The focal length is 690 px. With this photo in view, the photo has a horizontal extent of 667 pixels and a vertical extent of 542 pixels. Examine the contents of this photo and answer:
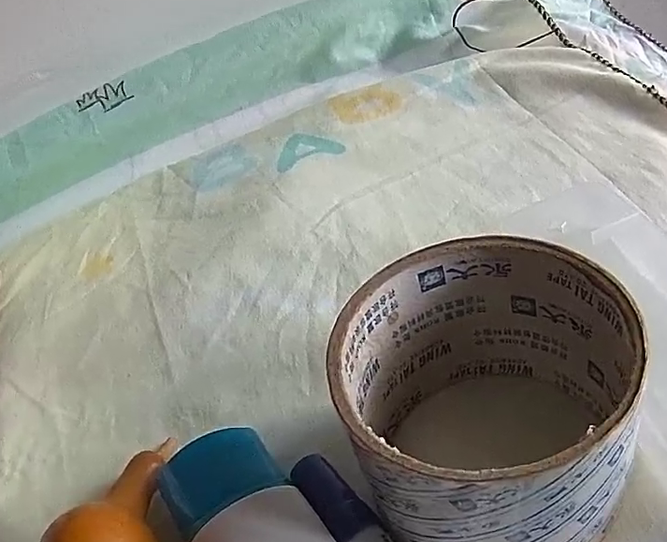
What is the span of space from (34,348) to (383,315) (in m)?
0.187

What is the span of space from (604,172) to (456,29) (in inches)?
5.86

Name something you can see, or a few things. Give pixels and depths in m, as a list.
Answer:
- blue cap [227,476]: 0.207 m
- blue-capped marker [353,522]: 0.196 m
- tape roll [493,419]: 0.225 m

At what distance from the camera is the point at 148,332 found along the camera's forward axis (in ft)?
0.959

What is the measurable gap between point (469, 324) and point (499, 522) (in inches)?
3.12

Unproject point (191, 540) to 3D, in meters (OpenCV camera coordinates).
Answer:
(-0.043, 0.082, 0.200)

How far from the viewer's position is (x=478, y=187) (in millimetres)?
309

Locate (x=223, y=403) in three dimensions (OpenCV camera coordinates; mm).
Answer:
(-41, 49, 256)

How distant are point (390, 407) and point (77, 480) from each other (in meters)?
0.124

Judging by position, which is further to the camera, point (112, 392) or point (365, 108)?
point (365, 108)

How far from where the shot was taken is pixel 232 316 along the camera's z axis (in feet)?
0.941

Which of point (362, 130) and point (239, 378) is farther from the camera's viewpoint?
point (362, 130)

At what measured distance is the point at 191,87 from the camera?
383mm

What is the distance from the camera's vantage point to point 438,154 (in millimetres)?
334

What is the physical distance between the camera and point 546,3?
40.4 cm

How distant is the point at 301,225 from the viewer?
31.3 centimetres

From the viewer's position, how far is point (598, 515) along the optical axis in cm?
16.8

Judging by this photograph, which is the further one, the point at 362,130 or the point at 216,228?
the point at 362,130
